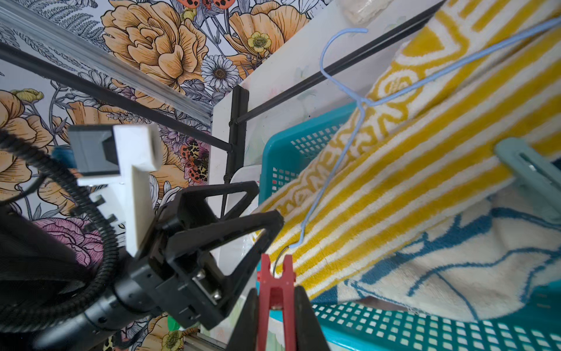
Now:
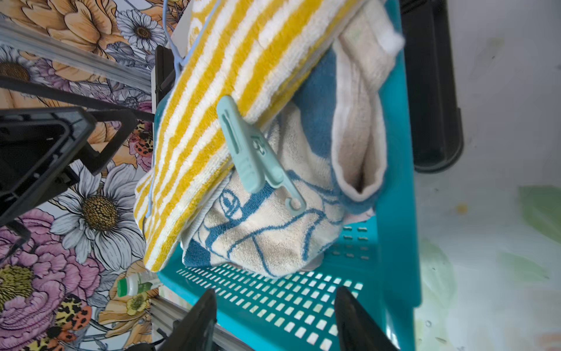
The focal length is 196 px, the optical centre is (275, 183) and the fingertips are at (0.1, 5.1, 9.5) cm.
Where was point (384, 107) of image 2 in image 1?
out of view
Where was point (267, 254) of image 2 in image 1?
[466, 293]
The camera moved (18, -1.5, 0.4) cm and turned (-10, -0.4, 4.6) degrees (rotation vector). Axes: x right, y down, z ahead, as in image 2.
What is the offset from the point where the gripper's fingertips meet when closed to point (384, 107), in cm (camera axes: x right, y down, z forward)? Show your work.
In image 1: out of view, so can't triangulate
Estimated depth ≈ 9.2 cm
Right of the camera ≈ 5.1 cm
Down from the camera ≈ -3.3 cm
Offset = (right, down, depth) - fingertips = (5.1, -3.3, 9.2) - (0.1, 5.1, 9.5) = (5.0, -8.4, -0.3) cm
Between the fingers? no
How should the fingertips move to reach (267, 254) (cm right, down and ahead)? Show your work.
In image 1: (466, 293)
Lens distortion: small
Corrected for the turn = (466, 293) rotated by (10, 0.4, -4.6) degrees = (461, 238)
Shift in x = 461 - 267 = 194 px
Pixels from centre = 461 - 275 = 186 px
Depth = (focal length * move right - pixels from centre * move ahead) / shift = (196 * 18 - 186 * 0.4) / 194 = (3528 - 74.4) / 194 = 3453.6 / 194 = 17.8 cm
Right of the camera ≈ -0.7 cm
Down from the camera ≈ 6.0 cm
Offset = (right, down, depth) - fingertips = (-0.7, 6.0, 17.8) - (0.1, 5.1, 9.5) = (-0.8, 0.9, 8.3) cm
Between the fingers? no
